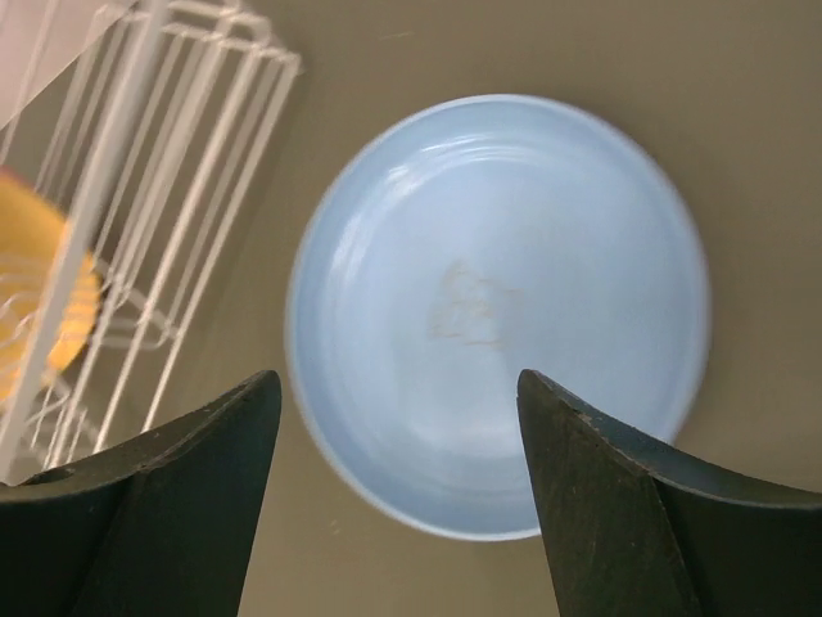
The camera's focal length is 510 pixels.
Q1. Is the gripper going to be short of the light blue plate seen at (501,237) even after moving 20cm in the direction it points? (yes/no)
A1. no

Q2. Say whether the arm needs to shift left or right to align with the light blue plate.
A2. right

